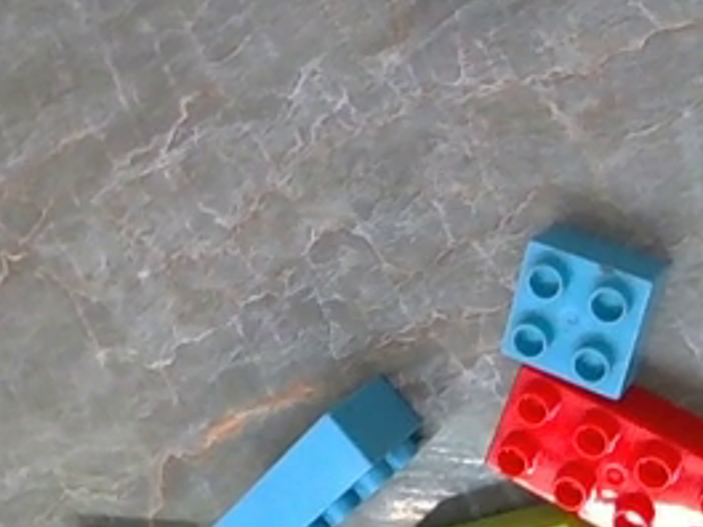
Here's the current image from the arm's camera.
Operator: Which way should the gripper drift, left or right, to steer clear of the blue square?
A. left B. right
Robot: A
Operator: After mirroring the image left-to-right, would the blue square sit to the right or left of the light blue brick seen at x=320, y=477?
A. right B. left
Robot: B
Operator: Suppose the gripper picks items starting from the bottom of the frame and working up. Which of the blue square or the light blue brick seen at x=320, y=477 does it pick first?
A. the light blue brick B. the blue square
Robot: A
